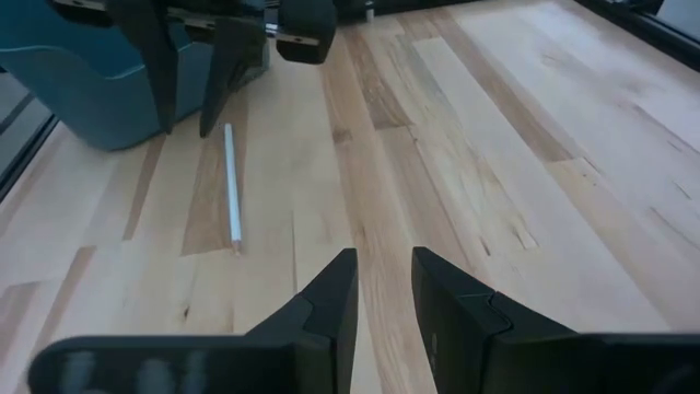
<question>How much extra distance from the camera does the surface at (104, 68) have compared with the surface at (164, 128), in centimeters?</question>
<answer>Compared with the surface at (164, 128), the surface at (104, 68) is farther from the lens by 20.3 centimetres.</answer>
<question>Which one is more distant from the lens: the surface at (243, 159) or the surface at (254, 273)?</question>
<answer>Of the surface at (243, 159) and the surface at (254, 273), the more distant from the viewpoint is the surface at (243, 159).</answer>
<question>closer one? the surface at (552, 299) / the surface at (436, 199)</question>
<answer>Of the surface at (552, 299) and the surface at (436, 199), nearest the camera position is the surface at (552, 299).</answer>
